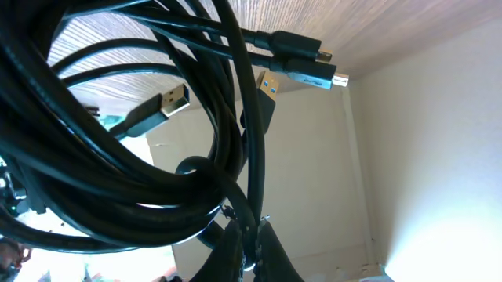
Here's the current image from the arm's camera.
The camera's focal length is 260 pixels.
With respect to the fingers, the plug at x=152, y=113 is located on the left.
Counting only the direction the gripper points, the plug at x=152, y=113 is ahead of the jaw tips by 4.7 in.
